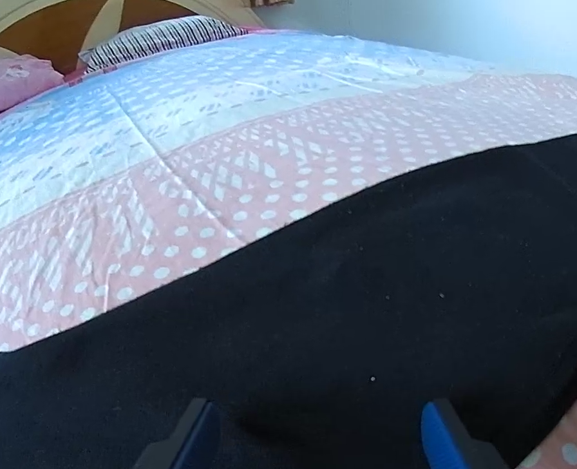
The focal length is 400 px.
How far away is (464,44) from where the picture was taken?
1.510m

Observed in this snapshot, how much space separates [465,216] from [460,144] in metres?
0.124

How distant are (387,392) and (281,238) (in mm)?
106

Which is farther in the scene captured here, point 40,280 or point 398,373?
point 40,280

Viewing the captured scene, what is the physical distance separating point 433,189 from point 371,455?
17.4 cm

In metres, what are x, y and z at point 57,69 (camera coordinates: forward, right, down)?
(1.394, -0.990, -0.758)

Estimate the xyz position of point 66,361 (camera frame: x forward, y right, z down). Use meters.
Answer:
(0.155, -0.104, 0.053)

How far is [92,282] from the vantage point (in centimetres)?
22.3

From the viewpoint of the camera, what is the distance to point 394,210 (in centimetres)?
22.4

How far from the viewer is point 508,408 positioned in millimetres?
118

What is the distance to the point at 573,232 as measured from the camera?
7.65 inches

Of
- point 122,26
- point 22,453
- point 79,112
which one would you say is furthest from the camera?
point 122,26

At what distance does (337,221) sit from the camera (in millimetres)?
219

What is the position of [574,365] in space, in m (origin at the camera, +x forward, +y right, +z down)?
(0.127, 0.120, 0.050)

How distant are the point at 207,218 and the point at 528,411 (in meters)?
0.217

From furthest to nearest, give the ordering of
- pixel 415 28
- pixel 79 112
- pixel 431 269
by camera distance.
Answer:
pixel 415 28, pixel 79 112, pixel 431 269

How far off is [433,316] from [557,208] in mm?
136

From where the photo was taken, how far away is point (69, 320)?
197 millimetres

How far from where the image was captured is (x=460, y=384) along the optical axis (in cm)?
12.9

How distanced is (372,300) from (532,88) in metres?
0.561

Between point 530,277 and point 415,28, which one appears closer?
point 530,277

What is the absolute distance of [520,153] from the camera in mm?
268

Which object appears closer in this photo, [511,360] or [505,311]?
[511,360]
